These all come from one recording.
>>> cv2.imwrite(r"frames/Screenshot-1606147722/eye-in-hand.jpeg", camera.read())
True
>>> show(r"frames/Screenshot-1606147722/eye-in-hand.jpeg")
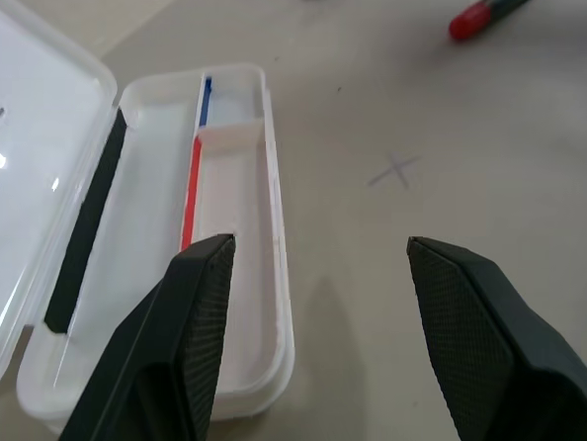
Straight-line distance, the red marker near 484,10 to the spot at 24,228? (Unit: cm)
Roughly 30.2 centimetres in a straight line.
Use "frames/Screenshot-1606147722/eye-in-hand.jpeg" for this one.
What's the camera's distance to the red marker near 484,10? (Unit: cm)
Depth: 26.6 centimetres.
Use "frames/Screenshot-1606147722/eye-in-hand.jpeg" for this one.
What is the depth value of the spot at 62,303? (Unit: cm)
That's 15.2 centimetres.
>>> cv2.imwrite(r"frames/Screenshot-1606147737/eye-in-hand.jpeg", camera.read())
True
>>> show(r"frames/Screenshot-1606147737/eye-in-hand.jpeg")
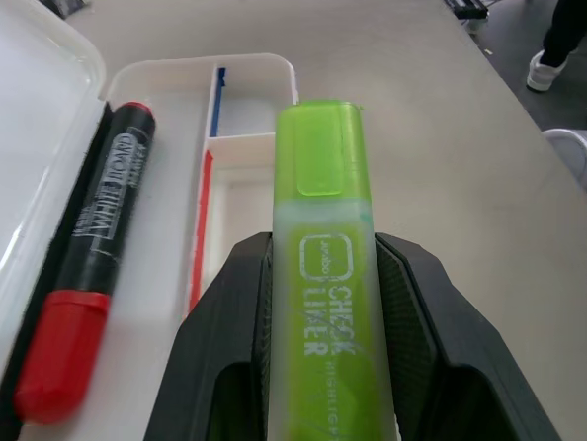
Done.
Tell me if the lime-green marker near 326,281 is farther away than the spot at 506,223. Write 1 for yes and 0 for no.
0
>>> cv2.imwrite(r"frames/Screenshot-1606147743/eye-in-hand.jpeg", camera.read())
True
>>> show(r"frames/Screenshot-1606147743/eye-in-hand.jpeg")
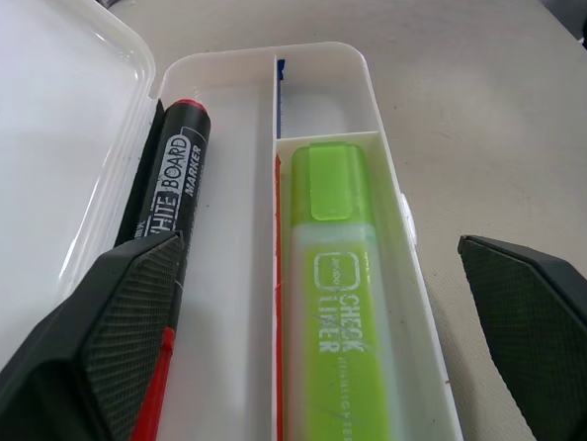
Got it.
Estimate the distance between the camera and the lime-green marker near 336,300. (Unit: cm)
Its depth is about 10.3 centimetres.
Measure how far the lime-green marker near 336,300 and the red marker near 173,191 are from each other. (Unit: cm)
They're about 6.3 centimetres apart.
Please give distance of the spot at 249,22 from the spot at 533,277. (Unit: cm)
About 20.4 centimetres apart.
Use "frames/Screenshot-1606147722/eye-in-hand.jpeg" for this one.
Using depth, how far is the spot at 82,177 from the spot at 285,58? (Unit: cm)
I'd say 15.4 centimetres.
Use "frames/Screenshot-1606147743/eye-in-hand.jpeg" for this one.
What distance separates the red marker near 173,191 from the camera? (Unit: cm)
Somewhere near 12.6 centimetres.
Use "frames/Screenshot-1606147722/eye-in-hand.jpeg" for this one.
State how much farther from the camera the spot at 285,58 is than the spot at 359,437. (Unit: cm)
Roughly 15.5 centimetres.
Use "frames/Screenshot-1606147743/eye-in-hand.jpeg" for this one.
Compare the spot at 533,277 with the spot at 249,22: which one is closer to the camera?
The spot at 533,277, by the look of it.
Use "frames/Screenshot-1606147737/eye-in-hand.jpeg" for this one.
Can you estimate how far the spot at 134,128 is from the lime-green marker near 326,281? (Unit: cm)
The distance is about 11.8 centimetres.
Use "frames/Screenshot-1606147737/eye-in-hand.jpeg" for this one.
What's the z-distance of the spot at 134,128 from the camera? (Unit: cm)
Roughly 16.1 centimetres.
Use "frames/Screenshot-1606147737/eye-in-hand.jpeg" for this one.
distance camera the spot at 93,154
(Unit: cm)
It's roughly 15.2 centimetres from the lens.
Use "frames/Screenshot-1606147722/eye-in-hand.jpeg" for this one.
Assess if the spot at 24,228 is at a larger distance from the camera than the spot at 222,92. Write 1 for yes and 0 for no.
0
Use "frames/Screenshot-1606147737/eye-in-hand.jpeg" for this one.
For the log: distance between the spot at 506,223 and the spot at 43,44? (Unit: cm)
The distance is about 20.5 centimetres.
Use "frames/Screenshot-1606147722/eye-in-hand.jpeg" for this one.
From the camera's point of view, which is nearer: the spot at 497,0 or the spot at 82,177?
That's the spot at 82,177.
